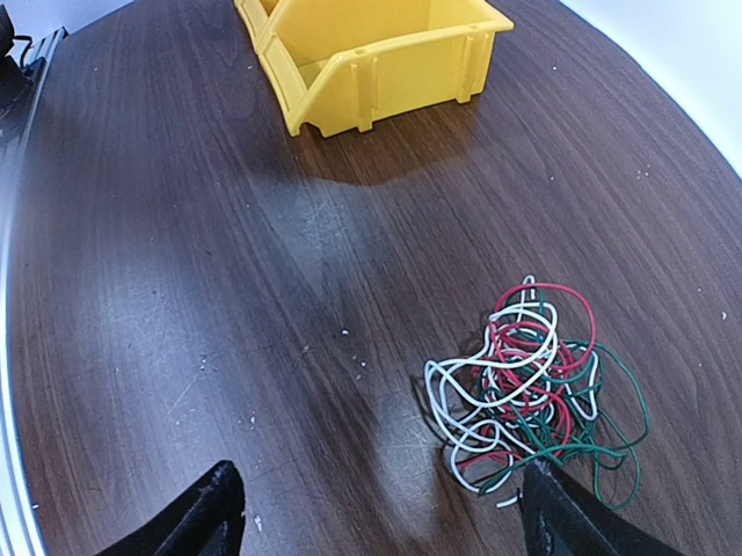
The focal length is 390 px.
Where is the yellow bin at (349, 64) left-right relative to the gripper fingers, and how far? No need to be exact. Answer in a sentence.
That's 20 mm left.
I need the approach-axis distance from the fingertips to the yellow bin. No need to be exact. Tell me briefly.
Estimated 199 mm.
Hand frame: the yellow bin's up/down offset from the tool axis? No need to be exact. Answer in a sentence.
Jog 120 mm up.
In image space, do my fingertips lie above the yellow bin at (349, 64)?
No.
